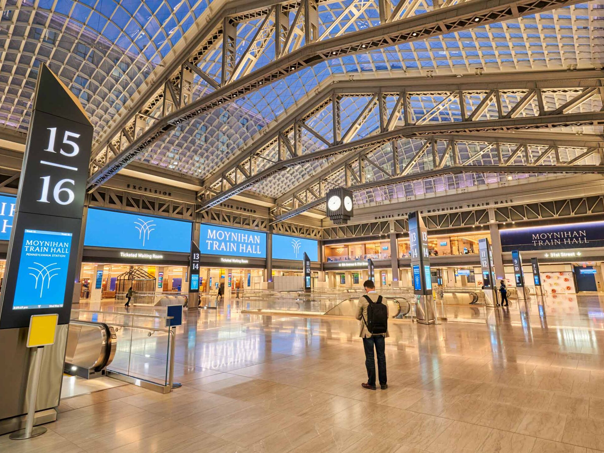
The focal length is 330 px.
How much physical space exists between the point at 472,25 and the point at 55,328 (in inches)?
479

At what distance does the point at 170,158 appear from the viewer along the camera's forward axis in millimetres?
27989

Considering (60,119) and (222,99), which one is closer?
(60,119)

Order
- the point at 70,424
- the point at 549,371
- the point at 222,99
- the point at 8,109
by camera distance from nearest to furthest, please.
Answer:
the point at 70,424 → the point at 549,371 → the point at 222,99 → the point at 8,109

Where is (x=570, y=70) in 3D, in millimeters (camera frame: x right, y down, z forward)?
(12174, -7069, 15079)

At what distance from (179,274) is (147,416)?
35897 mm

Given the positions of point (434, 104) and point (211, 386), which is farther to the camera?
point (434, 104)

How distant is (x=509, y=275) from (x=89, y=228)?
4408cm

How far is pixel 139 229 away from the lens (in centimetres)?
3013

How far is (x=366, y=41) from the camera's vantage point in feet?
34.6

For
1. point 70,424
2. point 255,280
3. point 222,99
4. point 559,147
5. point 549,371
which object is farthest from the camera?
point 255,280

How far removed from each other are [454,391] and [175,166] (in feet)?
94.8

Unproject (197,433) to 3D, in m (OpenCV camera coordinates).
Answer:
(-1.27, 2.50, 3.97)

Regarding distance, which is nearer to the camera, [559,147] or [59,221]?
[59,221]

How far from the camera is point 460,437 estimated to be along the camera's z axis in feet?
12.3

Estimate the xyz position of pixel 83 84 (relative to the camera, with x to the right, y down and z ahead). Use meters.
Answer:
(-12.57, -8.16, 18.72)

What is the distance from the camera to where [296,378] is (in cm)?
634

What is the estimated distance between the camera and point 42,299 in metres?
4.60

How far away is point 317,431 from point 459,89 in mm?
18276

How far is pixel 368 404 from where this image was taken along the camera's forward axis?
15.9ft

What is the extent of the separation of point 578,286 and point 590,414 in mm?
45458

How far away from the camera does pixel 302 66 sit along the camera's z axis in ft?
39.6

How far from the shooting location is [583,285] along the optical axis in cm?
3944
